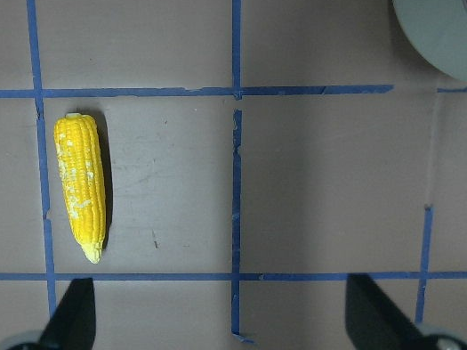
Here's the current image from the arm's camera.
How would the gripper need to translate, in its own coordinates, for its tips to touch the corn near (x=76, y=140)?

You'd move 134 mm left, 21 mm up and 301 mm forward.

